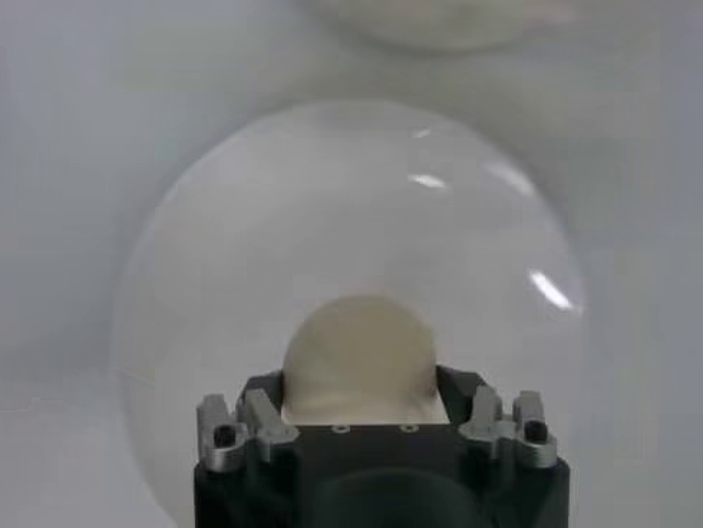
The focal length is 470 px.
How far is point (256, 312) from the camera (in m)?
0.30
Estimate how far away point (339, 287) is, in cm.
31.6
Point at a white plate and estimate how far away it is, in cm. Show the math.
Location: (353, 187)
Edge pixels: (111, 340), (569, 255)
Apparent size = sqrt((569 - 111)^2 + (340 - 255)^2) = 466 px
True size: about 30.0 cm
Distance = focal length * true size / apparent size = 470 * 30.0 / 466 = 30.3 cm
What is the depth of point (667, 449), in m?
0.38
